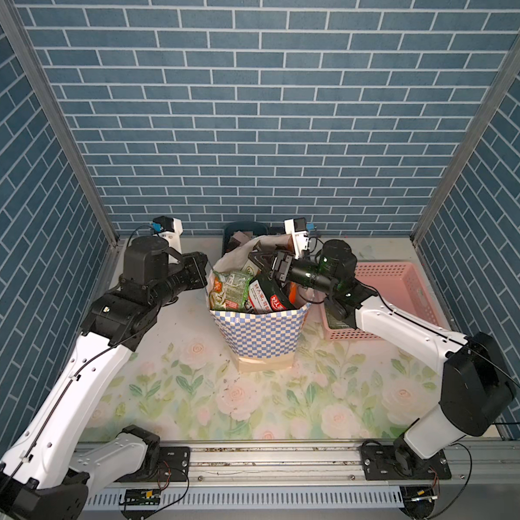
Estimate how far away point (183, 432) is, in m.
0.800
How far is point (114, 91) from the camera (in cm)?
86.6
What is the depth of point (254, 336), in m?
0.763
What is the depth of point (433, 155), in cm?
101.3
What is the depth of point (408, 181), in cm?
108.5
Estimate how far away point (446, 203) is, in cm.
111.0
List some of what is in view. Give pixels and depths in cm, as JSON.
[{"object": "aluminium base rail", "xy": [209, 466], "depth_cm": 76.1}, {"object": "teal plastic bin", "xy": [243, 225], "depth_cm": 120.9}]
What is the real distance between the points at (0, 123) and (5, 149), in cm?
5.6
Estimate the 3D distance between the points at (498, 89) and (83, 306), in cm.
138.1
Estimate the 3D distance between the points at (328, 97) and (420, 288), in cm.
63.4
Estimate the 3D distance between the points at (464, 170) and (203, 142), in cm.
82.7
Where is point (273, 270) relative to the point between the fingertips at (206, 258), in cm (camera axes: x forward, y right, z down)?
-1.3, 14.6, 2.7
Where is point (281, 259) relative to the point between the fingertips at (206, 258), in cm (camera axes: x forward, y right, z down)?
-1.9, 16.3, 0.3
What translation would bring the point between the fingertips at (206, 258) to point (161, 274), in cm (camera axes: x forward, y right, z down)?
-18.7, -4.3, 3.1
